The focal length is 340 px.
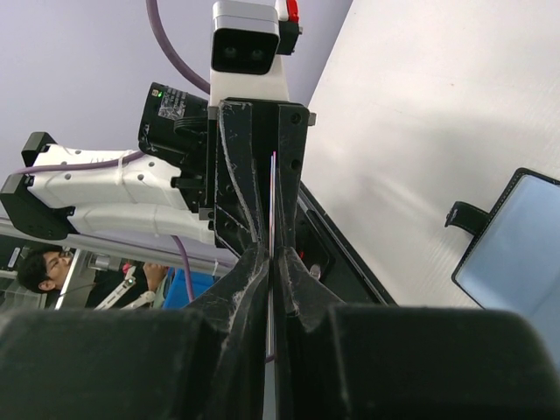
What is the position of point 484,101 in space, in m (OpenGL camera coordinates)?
(0.183, 0.093, -0.301)

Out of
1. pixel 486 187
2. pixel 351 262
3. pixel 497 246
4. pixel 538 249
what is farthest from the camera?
pixel 351 262

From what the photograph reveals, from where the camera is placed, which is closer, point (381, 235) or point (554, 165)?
point (554, 165)

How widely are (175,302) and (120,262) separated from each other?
0.608 ft

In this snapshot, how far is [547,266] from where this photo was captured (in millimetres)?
215

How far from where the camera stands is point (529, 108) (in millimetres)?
262

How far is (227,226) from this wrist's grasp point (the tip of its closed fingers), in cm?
10.4

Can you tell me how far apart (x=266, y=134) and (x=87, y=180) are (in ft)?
0.85

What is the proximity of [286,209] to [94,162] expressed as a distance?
0.916ft

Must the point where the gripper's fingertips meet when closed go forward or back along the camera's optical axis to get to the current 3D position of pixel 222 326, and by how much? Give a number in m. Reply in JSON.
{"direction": "back", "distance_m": 0.109}

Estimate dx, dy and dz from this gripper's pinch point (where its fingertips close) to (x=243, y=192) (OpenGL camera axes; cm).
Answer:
(-1.9, 2.8, -7.0)

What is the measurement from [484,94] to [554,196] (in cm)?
12.1

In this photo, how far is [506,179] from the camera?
0.867ft

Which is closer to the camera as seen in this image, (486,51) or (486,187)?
(486,187)

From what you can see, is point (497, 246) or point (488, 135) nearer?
point (497, 246)

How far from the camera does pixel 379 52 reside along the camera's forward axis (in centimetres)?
48.7

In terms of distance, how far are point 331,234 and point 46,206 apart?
36.4cm

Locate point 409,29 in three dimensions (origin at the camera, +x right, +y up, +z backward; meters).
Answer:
(0.168, 0.226, -0.432)

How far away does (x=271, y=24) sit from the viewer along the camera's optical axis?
0.21 meters

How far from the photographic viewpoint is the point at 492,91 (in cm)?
29.6

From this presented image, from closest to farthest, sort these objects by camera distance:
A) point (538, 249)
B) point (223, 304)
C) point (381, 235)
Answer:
point (223, 304), point (538, 249), point (381, 235)

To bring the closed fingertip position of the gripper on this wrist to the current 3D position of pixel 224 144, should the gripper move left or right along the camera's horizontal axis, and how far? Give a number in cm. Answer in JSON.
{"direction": "left", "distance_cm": 3.3}

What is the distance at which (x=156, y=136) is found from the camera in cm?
30.8

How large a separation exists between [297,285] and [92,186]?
37.5 cm

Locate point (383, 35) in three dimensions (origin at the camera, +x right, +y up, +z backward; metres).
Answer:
(0.152, 0.247, -0.490)

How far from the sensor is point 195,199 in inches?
15.29

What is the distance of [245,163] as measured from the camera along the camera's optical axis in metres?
0.22
